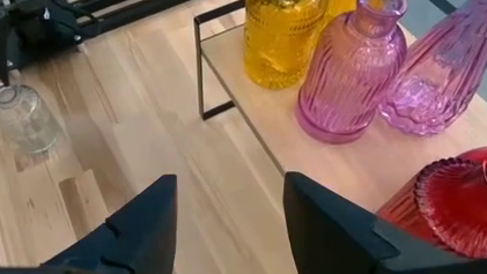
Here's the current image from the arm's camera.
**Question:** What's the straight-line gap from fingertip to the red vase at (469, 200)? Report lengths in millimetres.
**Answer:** 146

